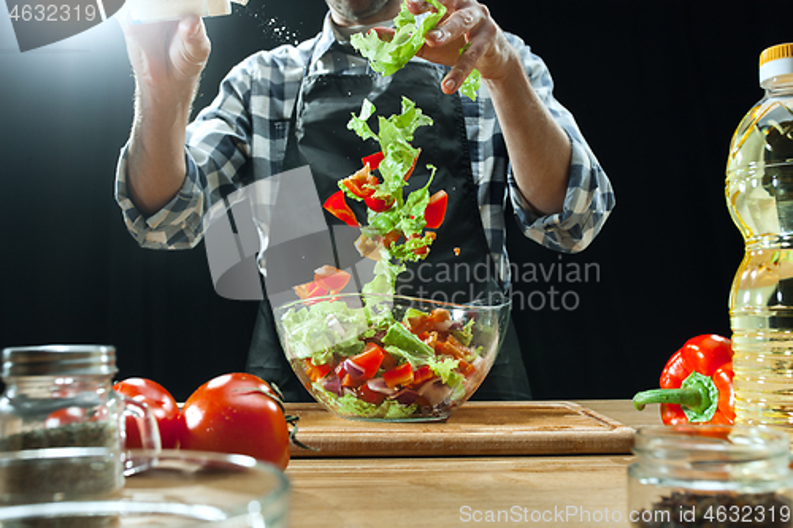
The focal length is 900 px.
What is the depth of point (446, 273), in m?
1.152
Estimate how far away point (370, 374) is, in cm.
79.8
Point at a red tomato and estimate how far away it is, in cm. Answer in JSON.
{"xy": [237, 419], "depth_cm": 63.4}
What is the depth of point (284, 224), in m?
1.163
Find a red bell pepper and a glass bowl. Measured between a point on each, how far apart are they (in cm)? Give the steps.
Red bell pepper: pixel (695, 384), depth ≈ 81.3 cm
Glass bowl: pixel (392, 352), depth ≈ 80.3 cm
Gap in the image plane ≈ 27.5 cm
Depth gap = 81.3 - 80.3 = 1.0 cm
Distance = √(gap in the image plane² + depth gap²) = √(27.5² + 1.0²) = 27.5 cm
